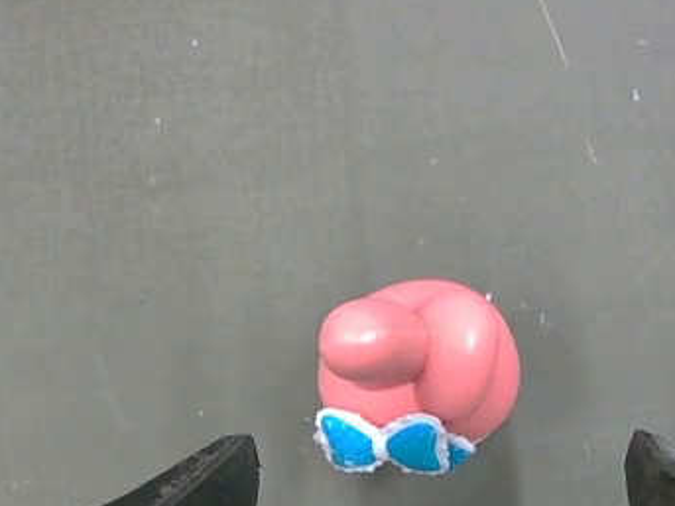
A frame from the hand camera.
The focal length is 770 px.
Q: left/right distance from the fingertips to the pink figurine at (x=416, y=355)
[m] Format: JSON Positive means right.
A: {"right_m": -0.004}
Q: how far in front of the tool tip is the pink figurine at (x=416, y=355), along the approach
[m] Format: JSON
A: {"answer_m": 0.010}
